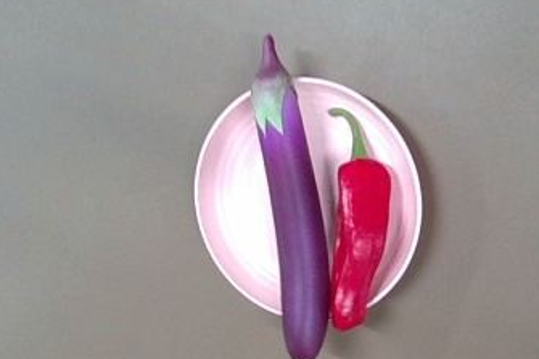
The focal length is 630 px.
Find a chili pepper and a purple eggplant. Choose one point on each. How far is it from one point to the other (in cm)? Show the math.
Chili pepper: at (362, 208), depth ~ 47.3 cm
Purple eggplant: at (298, 219), depth ~ 48.1 cm
Offset across the image ~ 5.0 cm
Depth offset = 48.1 - 47.3 = 0.8 cm
Total distance = sqrt(offset across the image**2 + depth offset**2) = sqrt(5.0**2 + 0.8**2) = 5.1 cm
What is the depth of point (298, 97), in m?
0.498
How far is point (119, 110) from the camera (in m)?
0.565
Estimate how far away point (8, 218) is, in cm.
63.4
